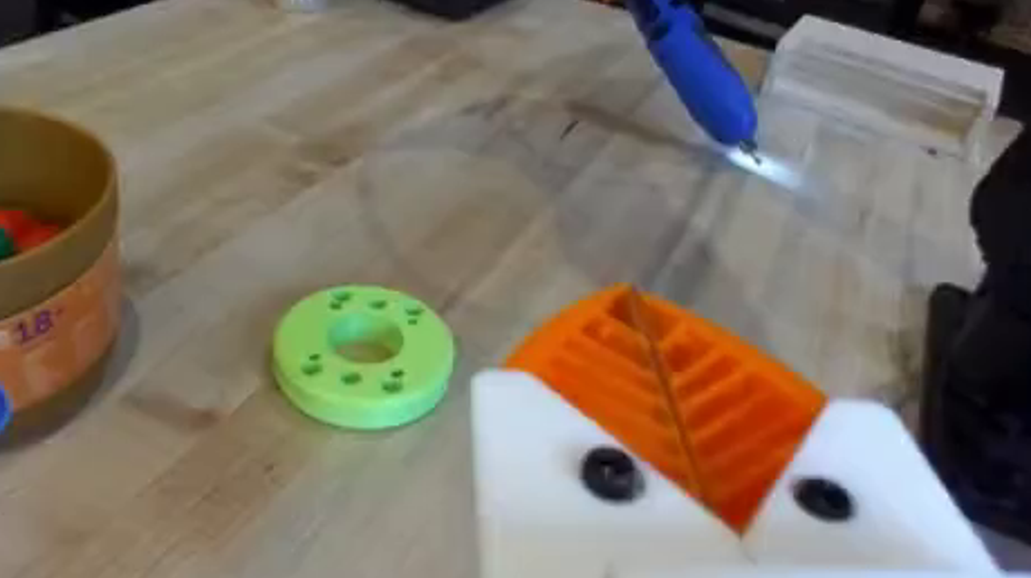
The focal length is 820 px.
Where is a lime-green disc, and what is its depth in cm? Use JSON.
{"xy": [361, 355], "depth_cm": 40.7}
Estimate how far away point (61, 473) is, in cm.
33.9
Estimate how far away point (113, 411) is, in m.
0.369
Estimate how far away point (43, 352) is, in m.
0.320
